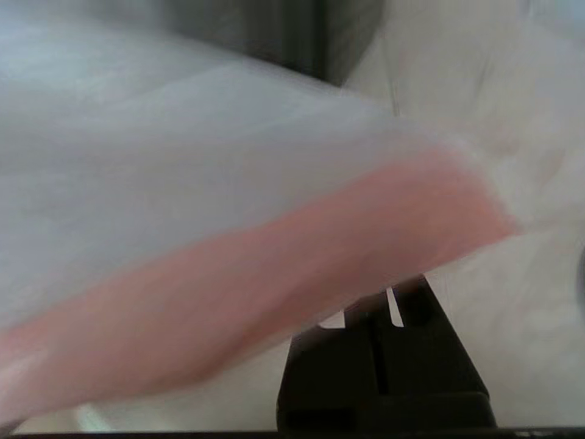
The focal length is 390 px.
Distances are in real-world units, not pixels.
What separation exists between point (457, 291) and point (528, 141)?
182mm

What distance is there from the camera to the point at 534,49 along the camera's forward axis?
0.312 m

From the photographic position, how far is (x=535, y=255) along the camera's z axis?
1.272 ft

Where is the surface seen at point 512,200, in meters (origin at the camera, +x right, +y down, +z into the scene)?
(0.218, -0.018, 0.372)

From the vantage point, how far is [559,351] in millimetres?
427

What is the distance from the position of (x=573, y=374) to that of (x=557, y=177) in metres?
0.252

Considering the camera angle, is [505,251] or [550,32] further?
[505,251]

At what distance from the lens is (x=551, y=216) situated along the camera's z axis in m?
0.366

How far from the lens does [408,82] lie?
355 mm

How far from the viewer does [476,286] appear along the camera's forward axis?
426 millimetres

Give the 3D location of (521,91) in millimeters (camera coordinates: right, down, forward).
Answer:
(202, -112, 329)

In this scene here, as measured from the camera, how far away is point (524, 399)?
18.61 inches

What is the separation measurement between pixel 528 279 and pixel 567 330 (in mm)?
80

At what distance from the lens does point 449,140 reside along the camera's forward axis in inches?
14.44

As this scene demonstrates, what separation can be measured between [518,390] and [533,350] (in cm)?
6.9

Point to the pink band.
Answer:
[235, 286]

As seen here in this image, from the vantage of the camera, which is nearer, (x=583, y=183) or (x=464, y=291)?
(x=583, y=183)
